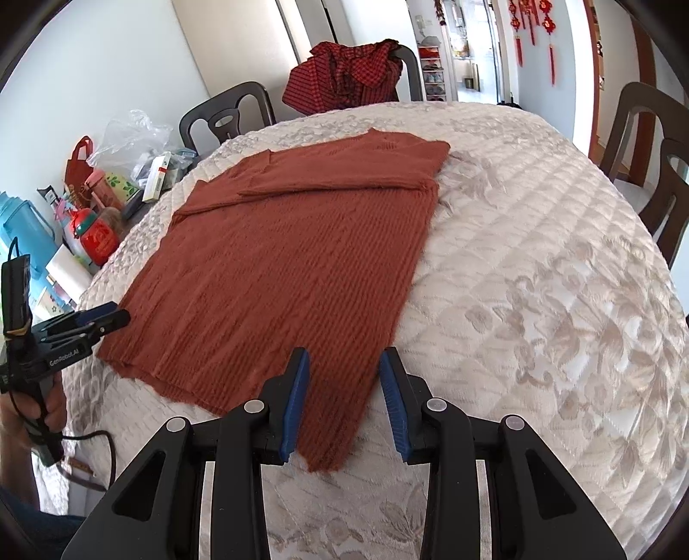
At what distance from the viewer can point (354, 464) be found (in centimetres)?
10.4

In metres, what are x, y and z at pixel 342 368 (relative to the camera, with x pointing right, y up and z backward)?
(0.000, -0.040, -0.132)

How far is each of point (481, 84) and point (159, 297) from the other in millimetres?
5128

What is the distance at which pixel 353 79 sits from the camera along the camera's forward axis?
2.133 feet

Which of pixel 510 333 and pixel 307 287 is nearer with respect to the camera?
pixel 510 333

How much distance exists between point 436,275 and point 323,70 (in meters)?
0.885

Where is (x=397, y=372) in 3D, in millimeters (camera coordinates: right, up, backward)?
(21, -32, -98)

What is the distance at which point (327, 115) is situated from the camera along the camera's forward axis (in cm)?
54.8

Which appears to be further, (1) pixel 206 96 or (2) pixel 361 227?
(1) pixel 206 96

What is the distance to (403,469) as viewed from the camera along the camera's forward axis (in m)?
0.098

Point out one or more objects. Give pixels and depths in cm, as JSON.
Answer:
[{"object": "cover", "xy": [538, 280], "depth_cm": 14.0}]

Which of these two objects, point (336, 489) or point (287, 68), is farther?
point (287, 68)

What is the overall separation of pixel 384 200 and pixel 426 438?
0.196 meters

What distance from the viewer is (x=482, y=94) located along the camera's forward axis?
9.894 ft

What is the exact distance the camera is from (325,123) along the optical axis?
487mm

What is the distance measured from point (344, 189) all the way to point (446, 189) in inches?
3.90

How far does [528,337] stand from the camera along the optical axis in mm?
120

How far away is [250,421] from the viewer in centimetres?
6.9
